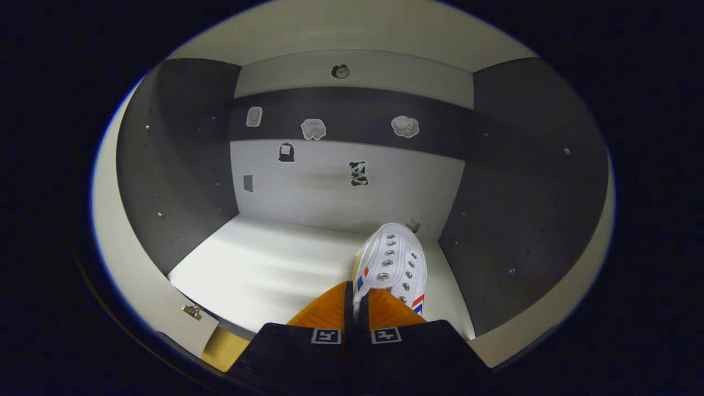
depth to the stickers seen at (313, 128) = 28cm.
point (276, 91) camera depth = 24cm.
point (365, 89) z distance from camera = 24cm.
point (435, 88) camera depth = 22cm.
